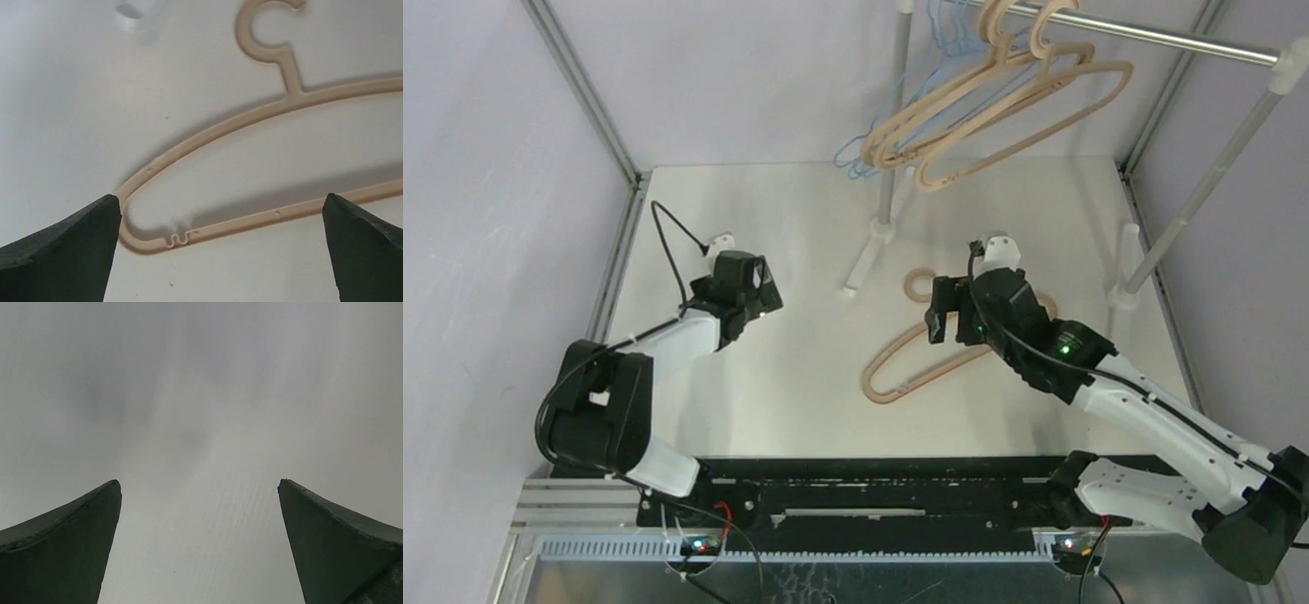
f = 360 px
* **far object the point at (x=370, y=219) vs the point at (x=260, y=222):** the point at (x=260, y=222)
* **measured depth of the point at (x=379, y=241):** 0.092 m
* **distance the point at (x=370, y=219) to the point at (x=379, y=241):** 0.019 m
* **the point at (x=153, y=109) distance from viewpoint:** 0.376 m
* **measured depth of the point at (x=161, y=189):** 0.362 m
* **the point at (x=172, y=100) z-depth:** 0.371 m
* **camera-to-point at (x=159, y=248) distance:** 0.354 m
